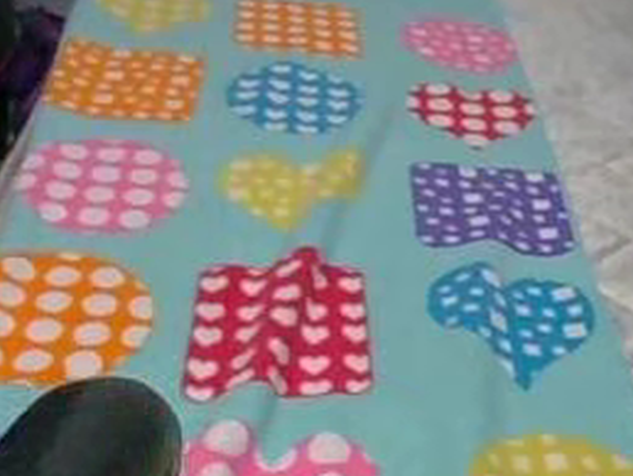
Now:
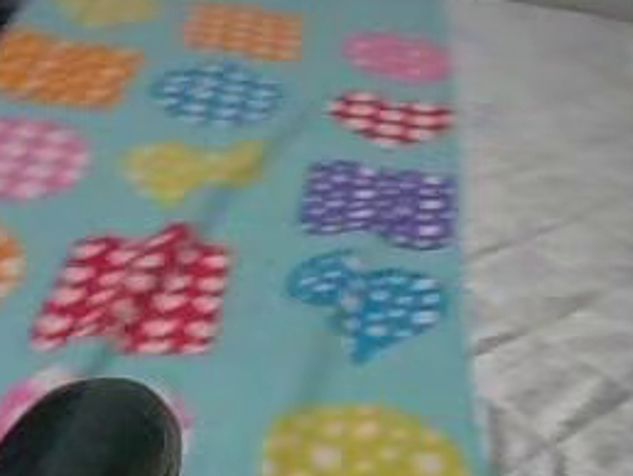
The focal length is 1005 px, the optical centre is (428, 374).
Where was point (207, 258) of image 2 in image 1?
[339, 282]
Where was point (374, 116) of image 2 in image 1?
[455, 111]
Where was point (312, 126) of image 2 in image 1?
[398, 126]
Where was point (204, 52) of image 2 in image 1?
[267, 52]
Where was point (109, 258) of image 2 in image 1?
[240, 291]
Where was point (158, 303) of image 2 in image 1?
[305, 336]
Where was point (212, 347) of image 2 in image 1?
[374, 382]
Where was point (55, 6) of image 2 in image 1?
[102, 10]
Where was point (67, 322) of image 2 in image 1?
[216, 366]
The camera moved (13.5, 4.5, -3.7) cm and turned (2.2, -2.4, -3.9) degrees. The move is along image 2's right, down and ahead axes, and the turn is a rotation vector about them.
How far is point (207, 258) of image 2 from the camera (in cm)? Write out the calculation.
Match in image 1: (339, 282)
Lens distortion: small
Corrected for the turn = (339, 282) rotated by (-2.2, 2.4, 3.9) degrees = (387, 317)
Parallax in x = 387 - 207 = 180 px
Pixels from centre = 387 - 428 = -41 px
Depth = (focal length * move right - pixels from centre * move ahead) / parallax = (1005 * 13.5 - (-41) * (-3.7)) / 180 = (13567.5 - 151.7) / 180 = 13415.8 / 180 = 74.5 cm
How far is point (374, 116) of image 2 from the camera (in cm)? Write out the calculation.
Match in image 1: (455, 111)
Lens distortion: small
Corrected for the turn = (455, 111) rotated by (-2.2, 2.4, 3.9) degrees = (513, 155)
Parallax in x = 513 - 374 = 139 px
Pixels from centre = 513 - 428 = 85 px
Depth = (focal length * move right - pixels from centre * move ahead) / parallax = (1005 * 13.5 - 85 * (-3.7)) / 139 = (13567.5 - (-314.5)) / 139 = 13882 / 139 = 99.9 cm
